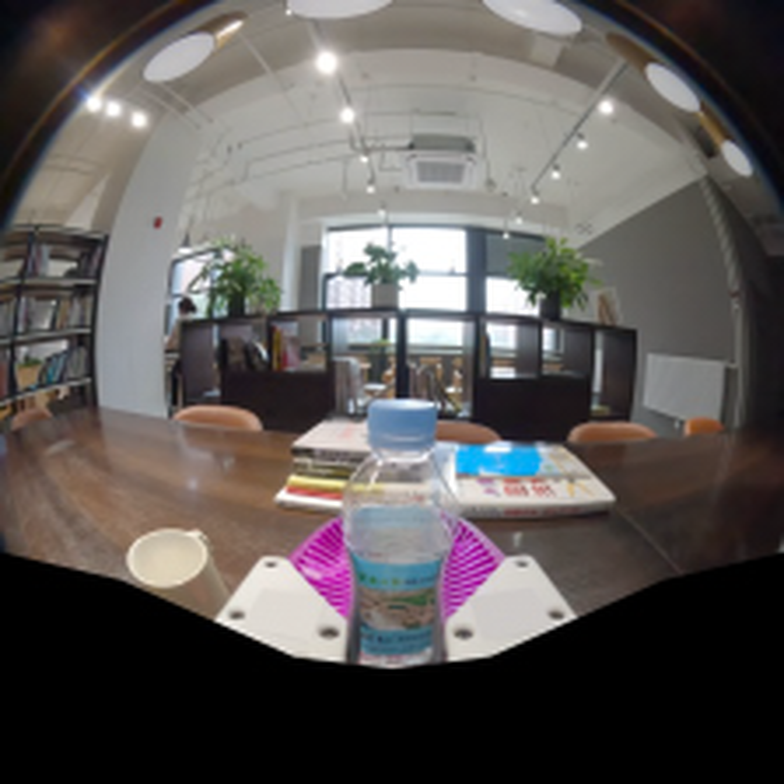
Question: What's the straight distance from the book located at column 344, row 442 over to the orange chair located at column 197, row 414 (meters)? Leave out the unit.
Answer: 0.709

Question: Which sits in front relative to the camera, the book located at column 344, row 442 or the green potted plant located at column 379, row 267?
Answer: book

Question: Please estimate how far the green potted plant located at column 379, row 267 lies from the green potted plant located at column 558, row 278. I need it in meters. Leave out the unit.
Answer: 1.068

